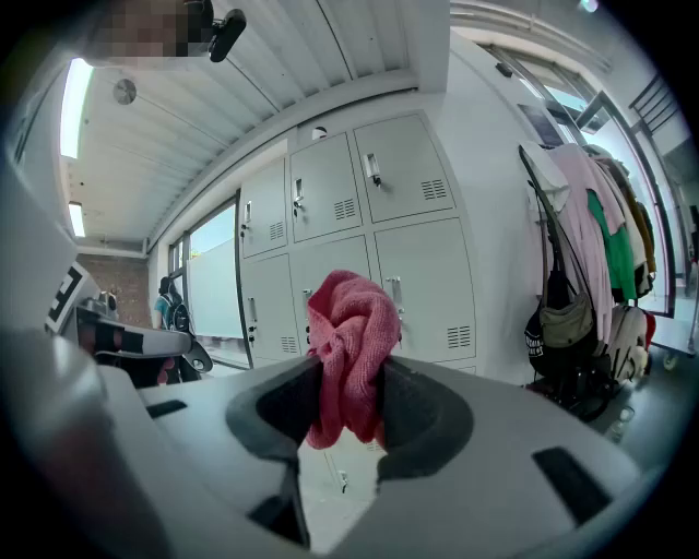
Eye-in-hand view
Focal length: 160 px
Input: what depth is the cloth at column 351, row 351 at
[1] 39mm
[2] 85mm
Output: [2] 85mm
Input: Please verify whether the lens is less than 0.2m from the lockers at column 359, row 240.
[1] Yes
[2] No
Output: [2] No
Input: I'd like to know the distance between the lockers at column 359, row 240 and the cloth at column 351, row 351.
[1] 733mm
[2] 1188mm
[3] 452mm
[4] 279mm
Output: [3] 452mm
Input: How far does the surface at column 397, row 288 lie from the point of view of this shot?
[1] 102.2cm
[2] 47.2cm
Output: [2] 47.2cm
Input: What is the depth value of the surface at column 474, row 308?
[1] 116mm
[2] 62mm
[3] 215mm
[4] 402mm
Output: [4] 402mm
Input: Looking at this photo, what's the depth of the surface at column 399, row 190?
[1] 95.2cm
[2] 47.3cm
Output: [2] 47.3cm
